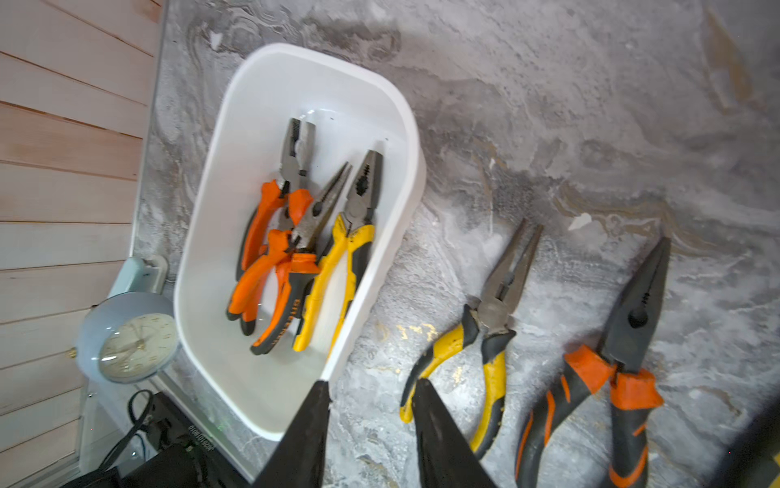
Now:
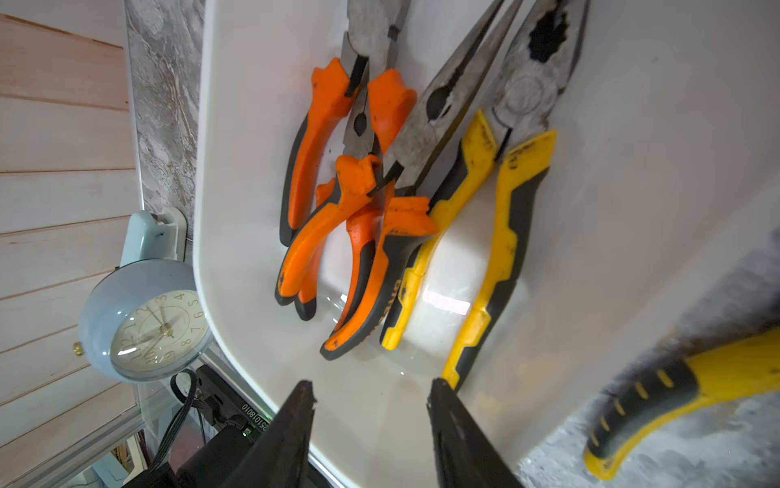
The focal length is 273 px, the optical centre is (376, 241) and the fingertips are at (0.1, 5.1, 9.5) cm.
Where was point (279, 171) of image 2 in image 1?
[239, 235]
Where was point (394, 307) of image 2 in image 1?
[301, 320]
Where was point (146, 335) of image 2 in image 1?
[125, 346]
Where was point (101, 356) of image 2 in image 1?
[90, 360]
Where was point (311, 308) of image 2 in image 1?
[251, 326]
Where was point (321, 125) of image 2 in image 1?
[265, 211]
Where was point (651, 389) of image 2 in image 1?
[419, 359]
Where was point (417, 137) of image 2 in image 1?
[307, 223]
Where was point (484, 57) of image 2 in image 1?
[335, 192]
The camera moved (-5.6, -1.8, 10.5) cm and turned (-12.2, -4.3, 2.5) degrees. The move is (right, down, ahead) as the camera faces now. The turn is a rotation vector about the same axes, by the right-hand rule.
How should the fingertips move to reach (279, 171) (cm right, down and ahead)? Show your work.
Match in image 1: (239, 235)
Lens distortion: small
With the camera's turn undone = (239, 235) rotated by (12.2, 4.3, -2.5) degrees = (259, 182)
Parallax in x = 259 - 279 = -20 px
Pixels from centre = 259 - 376 = -117 px
Depth = (focal length * move right - pixels from centre * move ahead) / parallax = (273 * (-5.6) - (-117) * 10.5) / (-20) = (-1528.8 - (-1228.5)) / (-20) = -300.3 / (-20) = 15.0 cm
Right of the camera ≈ -5.3 cm
Down from the camera ≈ -3.5 cm
Offset = (right, down, depth) - fingertips = (-5.3, -3.5, 15.0) - (0.1, 5.1, 9.5) = (-5.4, -8.6, 5.5) cm
Would the fingertips close on that exact spot? no
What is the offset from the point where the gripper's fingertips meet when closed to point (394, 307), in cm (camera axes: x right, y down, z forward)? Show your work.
Match in image 1: (301, 320)
Lens distortion: small
With the camera's turn undone = (301, 320) rotated by (12.2, 4.3, -2.5) degrees = (327, 262)
Parallax in x = 327 - 394 = -67 px
Pixels from centre = 327 - 376 = -49 px
Depth = (focal length * move right - pixels from centre * move ahead) / parallax = (273 * (-5.6) - (-49) * 10.5) / (-67) = (-1528.8 - (-514.5)) / (-67) = -1014.3 / (-67) = 15.1 cm
Right of the camera ≈ 1.0 cm
Down from the camera ≈ 3.4 cm
Offset = (right, down, depth) - fingertips = (1.0, 3.4, 15.1) - (0.1, 5.1, 9.5) = (0.9, -1.7, 5.6) cm
Would the fingertips close on that exact spot? no
